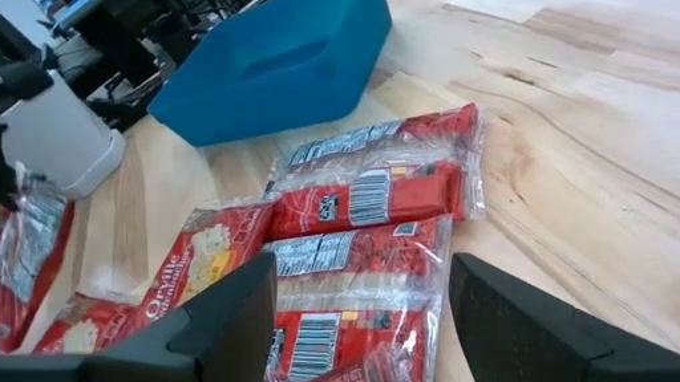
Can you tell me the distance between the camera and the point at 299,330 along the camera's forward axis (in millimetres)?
229

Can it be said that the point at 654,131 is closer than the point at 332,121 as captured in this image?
Yes

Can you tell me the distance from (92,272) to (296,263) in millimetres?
283

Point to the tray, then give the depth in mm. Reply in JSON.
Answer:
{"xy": [280, 57], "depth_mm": 567}

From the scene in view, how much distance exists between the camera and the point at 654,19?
11.81 inches

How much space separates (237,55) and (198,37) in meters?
0.172

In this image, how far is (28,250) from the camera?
35.9cm

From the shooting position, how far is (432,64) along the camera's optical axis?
39.4 centimetres

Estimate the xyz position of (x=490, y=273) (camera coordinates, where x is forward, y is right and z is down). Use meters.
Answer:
(0.092, 0.032, 0.018)

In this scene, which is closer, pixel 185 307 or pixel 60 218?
pixel 185 307

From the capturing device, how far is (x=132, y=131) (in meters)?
0.693

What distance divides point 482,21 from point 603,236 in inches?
10.29

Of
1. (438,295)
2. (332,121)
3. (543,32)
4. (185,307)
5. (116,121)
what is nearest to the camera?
(185,307)

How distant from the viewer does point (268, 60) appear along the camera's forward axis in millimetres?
581

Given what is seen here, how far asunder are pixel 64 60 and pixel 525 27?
45.78 inches

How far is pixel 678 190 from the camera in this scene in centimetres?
21.2

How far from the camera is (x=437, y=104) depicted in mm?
349

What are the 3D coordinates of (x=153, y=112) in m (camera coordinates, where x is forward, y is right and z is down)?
(0.464, -0.206, -0.087)
